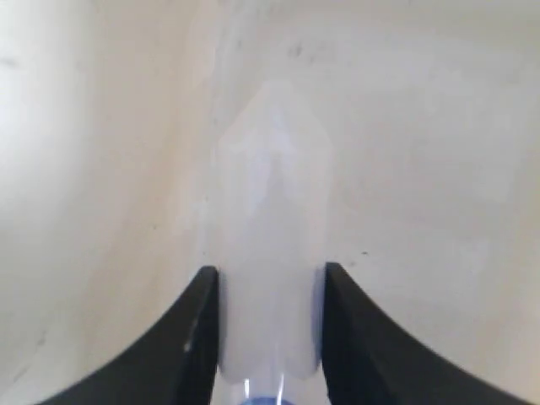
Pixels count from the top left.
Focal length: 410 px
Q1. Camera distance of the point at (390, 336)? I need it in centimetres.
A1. 7.9 cm.

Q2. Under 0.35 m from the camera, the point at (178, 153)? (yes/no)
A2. Yes.

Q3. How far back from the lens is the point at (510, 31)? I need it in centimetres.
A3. 13.3 cm.

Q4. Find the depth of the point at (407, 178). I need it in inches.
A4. 6.0 in.

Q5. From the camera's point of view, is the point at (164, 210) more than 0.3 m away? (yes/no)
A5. No.

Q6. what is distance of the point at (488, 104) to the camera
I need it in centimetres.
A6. 14.0 cm.

